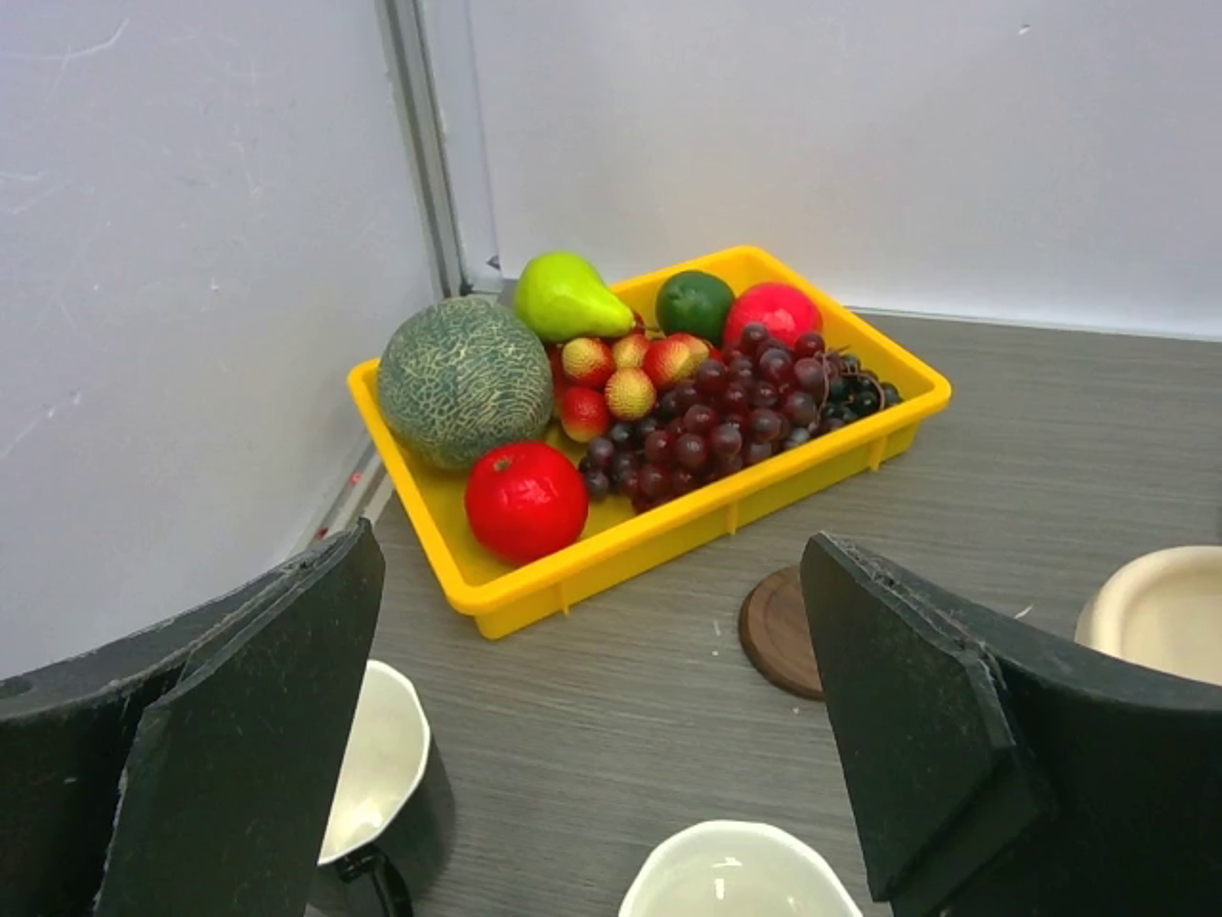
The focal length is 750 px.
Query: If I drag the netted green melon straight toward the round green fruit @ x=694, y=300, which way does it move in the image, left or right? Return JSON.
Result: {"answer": "right"}
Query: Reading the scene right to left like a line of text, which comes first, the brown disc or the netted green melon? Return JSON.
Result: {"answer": "the brown disc"}
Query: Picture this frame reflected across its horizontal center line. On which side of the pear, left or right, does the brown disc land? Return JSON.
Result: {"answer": "right"}
